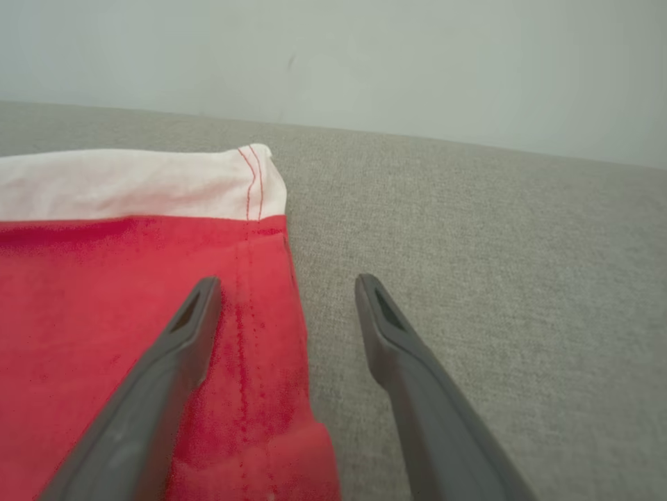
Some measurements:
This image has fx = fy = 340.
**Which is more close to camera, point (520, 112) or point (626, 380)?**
Point (626, 380).

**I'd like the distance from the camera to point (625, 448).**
Approx. 99 millimeters.

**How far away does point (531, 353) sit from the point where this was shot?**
Approx. 120 millimeters.

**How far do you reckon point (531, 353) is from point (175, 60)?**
Approx. 480 millimeters.

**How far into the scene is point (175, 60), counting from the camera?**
Approx. 415 millimeters.

